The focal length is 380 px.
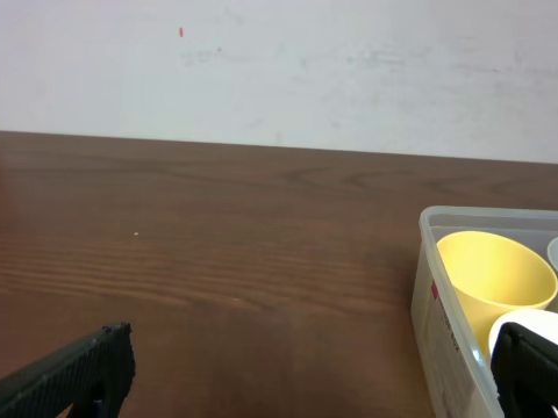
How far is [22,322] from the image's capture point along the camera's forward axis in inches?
12.51

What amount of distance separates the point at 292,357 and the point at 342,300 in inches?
2.94

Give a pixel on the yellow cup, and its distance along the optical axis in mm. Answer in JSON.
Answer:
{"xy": [493, 275], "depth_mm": 270}

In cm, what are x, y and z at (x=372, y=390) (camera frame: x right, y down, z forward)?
(6.7, 12.9, 26.2)

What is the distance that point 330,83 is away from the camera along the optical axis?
546 millimetres

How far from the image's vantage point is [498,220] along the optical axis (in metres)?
0.28

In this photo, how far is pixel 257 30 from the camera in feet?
1.72

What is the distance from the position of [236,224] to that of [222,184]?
3.92 inches

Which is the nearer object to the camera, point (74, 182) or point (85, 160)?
point (74, 182)

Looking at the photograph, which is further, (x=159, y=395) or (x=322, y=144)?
(x=322, y=144)

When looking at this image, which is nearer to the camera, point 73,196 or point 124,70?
point 73,196

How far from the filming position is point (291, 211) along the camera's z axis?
46.2 centimetres

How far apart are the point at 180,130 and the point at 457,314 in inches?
20.79

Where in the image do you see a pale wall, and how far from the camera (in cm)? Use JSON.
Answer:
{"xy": [306, 70], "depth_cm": 54.0}

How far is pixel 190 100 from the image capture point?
0.59m

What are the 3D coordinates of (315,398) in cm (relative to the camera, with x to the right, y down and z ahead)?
(2.6, 13.1, 25.8)

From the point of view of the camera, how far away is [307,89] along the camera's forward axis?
55.6 cm

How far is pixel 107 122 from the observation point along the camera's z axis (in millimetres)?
631

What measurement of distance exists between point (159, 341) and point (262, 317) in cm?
8.2
